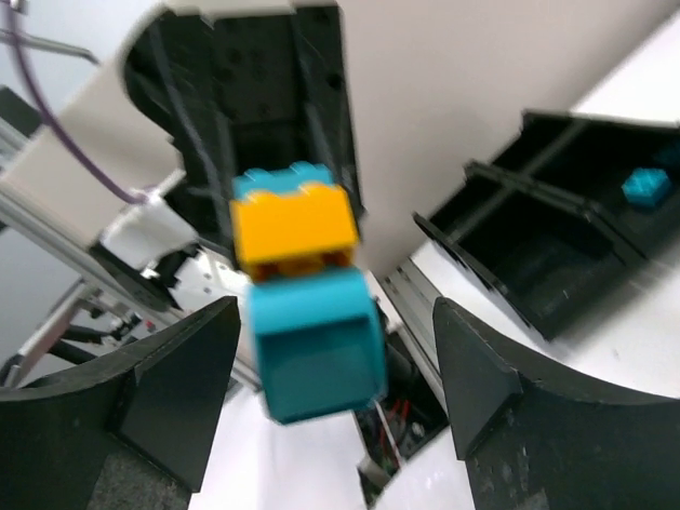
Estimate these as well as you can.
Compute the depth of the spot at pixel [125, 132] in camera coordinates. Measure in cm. Roughly 63.9 centimetres.
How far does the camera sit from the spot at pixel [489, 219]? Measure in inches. Roughly 21.3 inches.
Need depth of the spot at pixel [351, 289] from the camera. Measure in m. Roughly 0.111 metres.
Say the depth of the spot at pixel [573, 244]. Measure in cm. Roughly 49.4 centimetres.
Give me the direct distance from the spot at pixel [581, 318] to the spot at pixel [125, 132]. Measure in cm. Roughly 65.7 centimetres.
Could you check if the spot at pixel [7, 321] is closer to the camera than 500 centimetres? Yes.
